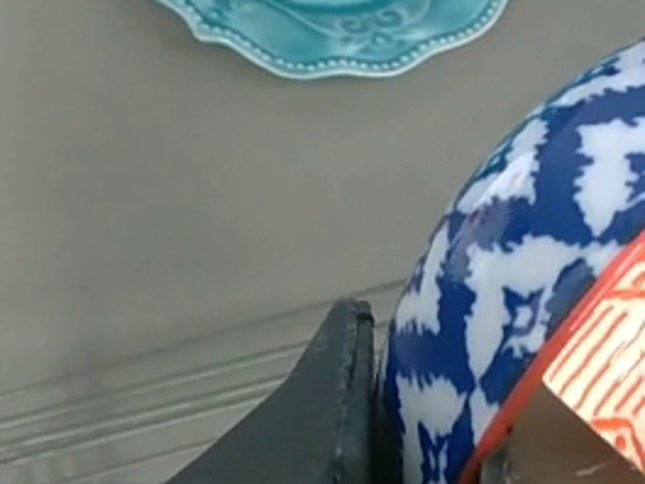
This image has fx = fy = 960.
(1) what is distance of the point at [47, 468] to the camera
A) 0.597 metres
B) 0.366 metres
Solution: B
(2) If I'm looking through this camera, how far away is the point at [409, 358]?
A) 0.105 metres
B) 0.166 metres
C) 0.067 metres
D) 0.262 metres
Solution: A
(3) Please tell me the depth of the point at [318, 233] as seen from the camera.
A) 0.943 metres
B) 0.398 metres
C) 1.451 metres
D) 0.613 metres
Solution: B
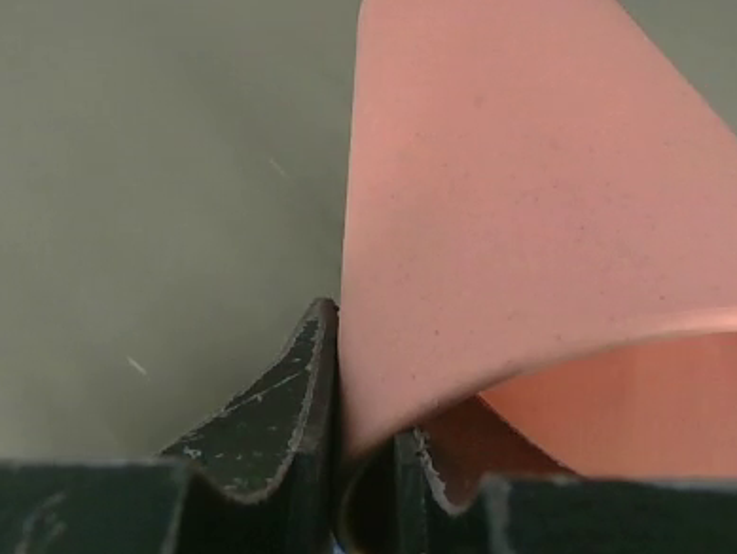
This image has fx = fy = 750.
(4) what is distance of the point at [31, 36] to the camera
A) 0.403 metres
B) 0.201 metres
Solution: A
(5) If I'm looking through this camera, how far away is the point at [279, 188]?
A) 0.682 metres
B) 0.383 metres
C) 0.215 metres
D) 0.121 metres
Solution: B
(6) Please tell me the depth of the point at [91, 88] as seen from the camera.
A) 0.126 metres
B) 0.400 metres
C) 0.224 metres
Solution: B
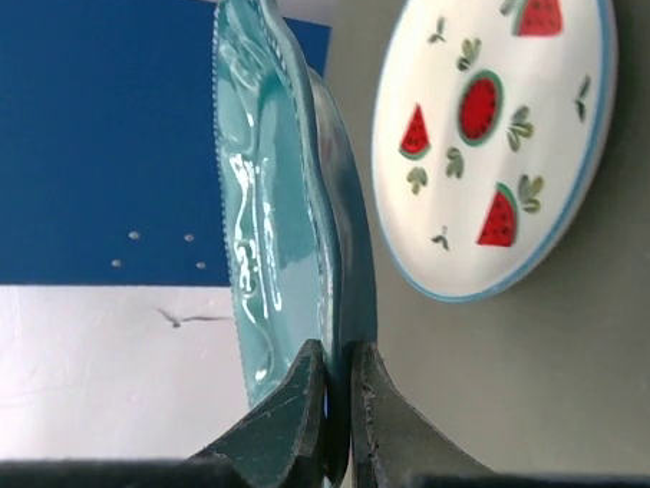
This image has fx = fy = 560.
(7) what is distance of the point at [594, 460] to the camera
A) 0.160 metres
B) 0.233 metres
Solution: B
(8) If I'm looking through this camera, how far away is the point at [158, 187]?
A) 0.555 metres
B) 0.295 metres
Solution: A
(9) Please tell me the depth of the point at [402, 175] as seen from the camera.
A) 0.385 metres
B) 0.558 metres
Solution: A
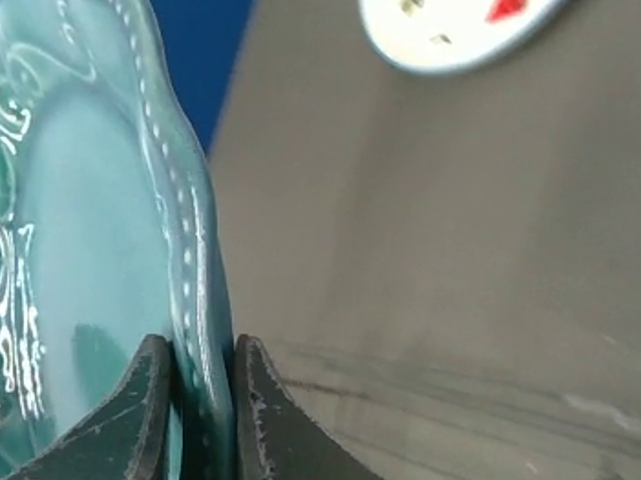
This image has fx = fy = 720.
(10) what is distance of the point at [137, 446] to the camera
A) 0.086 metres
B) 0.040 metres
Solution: A
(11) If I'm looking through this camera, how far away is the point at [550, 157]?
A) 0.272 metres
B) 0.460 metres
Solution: B
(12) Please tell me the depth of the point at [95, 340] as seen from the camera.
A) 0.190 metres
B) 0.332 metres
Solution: A
